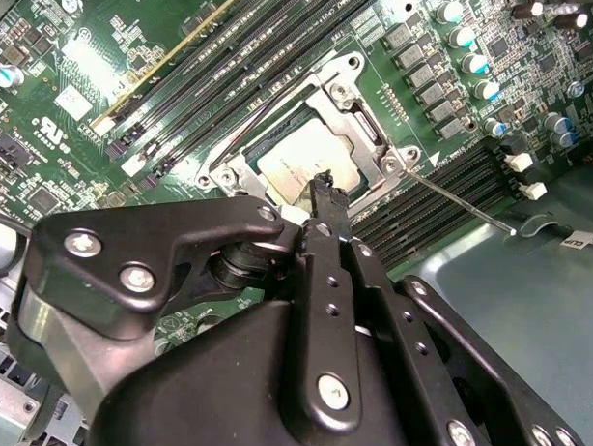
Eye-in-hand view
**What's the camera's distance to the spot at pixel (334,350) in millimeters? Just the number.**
74

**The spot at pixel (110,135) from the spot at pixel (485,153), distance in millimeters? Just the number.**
190

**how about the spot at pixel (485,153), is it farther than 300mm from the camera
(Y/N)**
N

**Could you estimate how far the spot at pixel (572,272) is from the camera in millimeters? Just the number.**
173

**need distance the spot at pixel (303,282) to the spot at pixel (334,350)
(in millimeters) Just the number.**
23

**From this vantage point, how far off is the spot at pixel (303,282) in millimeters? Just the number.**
93

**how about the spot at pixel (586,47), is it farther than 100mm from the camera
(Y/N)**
Y

